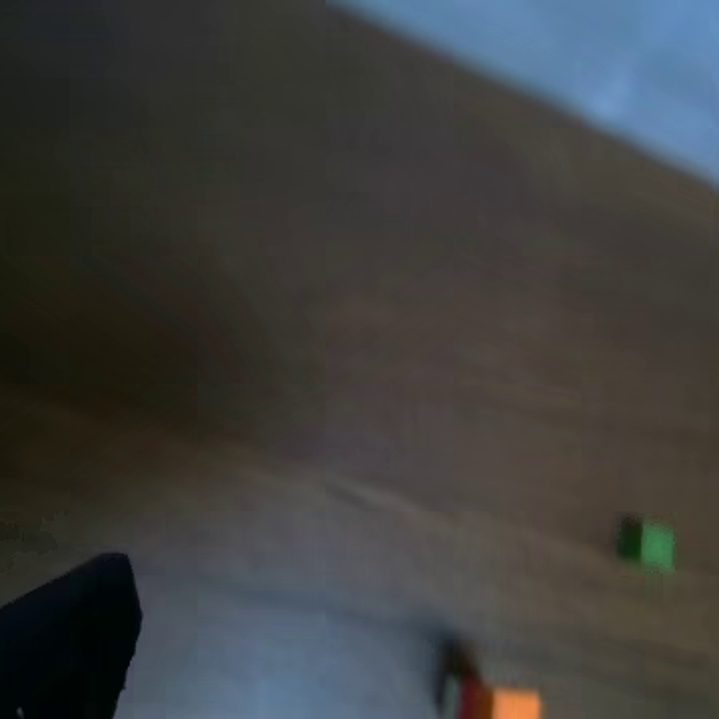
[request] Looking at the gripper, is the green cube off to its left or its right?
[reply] right
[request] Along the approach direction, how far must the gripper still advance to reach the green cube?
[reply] 0.288 m
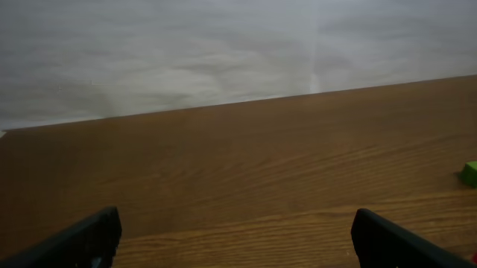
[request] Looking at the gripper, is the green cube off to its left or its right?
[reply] right
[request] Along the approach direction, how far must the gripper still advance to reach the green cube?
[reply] 0.211 m
